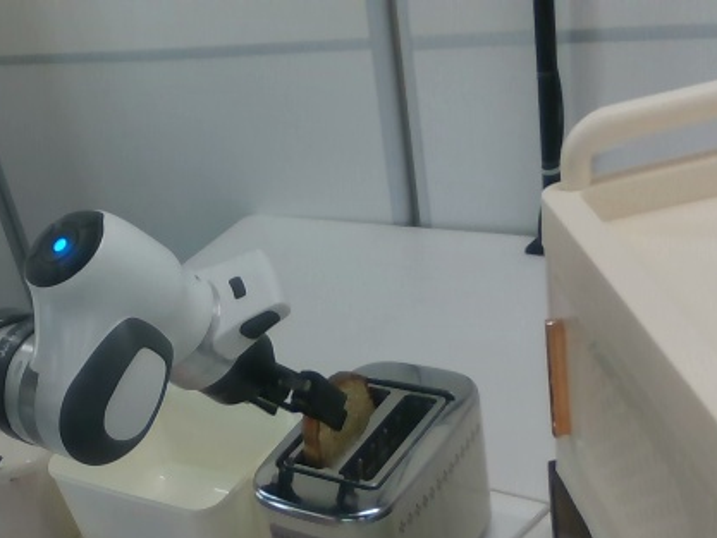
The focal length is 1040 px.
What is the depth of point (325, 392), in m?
0.905
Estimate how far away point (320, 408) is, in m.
0.903
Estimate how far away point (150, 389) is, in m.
0.763
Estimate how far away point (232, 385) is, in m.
0.874
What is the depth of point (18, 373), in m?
0.768
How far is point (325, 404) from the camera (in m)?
0.908
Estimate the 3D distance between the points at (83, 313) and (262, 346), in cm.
20.0
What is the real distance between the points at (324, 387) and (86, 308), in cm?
25.5
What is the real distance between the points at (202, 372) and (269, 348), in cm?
8.3
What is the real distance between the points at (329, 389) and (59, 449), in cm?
26.3
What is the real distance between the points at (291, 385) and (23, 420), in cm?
24.6
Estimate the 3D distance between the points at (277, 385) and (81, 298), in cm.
23.4
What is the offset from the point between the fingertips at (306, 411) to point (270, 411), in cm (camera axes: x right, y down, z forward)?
-3.4, 0.0, 2.1
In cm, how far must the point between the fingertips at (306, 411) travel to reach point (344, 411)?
5.2
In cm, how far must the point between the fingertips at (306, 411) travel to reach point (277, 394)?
9.9
